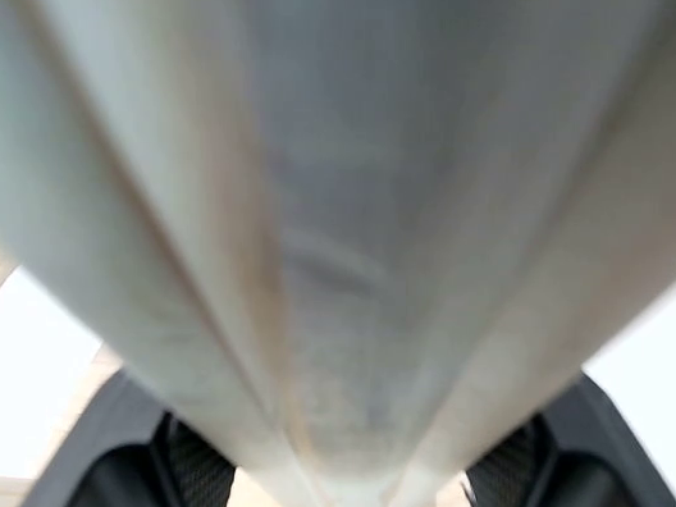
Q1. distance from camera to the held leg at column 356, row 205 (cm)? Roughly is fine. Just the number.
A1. 4

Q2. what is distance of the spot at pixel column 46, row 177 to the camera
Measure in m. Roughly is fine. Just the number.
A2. 0.04

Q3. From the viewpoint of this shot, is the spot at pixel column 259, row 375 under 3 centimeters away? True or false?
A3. False.

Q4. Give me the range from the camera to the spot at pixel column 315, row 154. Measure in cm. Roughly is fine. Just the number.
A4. 4

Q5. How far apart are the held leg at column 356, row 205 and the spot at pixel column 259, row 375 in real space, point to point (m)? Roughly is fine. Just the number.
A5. 0.03

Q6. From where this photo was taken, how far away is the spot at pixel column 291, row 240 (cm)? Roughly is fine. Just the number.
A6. 4

